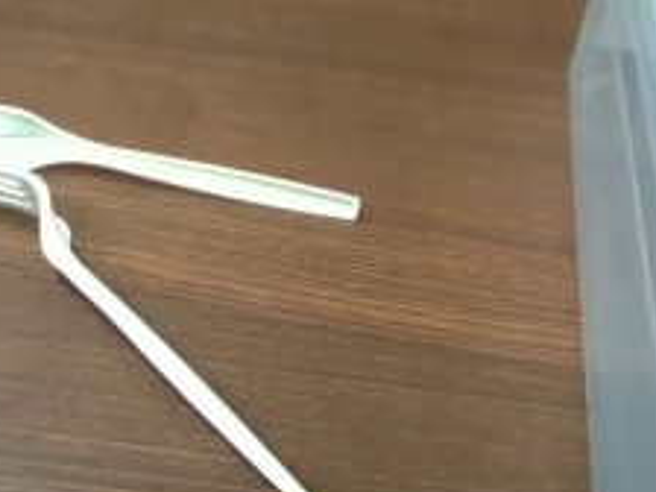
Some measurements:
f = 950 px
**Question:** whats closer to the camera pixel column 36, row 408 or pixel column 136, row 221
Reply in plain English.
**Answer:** It looks like pixel column 36, row 408 is nearer.

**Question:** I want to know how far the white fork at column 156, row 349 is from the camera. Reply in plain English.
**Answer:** That's 28.8 cm.

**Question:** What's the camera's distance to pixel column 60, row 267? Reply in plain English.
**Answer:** Estimated at 30.4 cm.

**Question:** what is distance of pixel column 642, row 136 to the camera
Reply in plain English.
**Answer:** Approximately 24.7 cm.

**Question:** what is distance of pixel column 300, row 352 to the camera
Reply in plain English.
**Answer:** Somewhere near 29.6 cm.

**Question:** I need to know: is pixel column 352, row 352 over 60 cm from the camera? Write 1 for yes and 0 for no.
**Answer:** 0

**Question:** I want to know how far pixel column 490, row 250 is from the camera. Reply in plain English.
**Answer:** Looks like 33.8 cm.

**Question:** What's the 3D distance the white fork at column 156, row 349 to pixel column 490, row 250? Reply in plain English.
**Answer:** Best guess: 12.3 cm.

